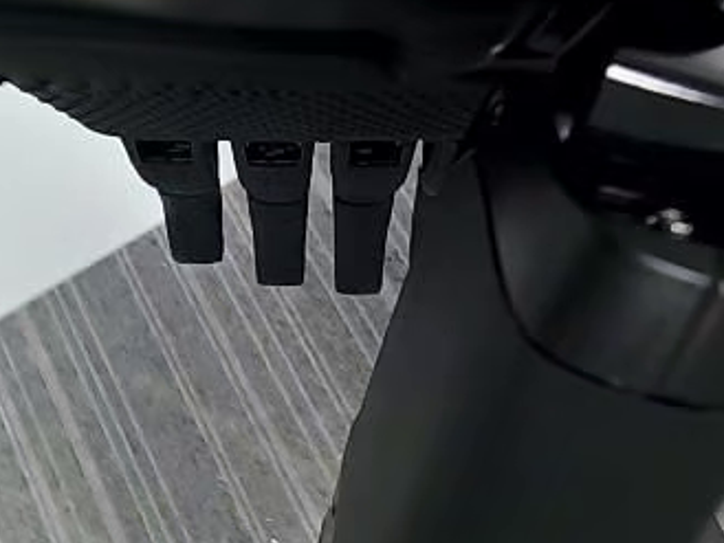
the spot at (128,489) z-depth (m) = 0.55
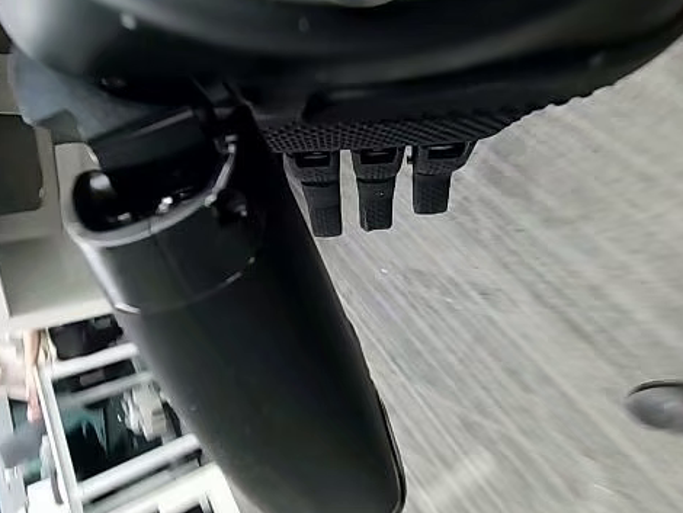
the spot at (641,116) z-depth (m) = 0.60
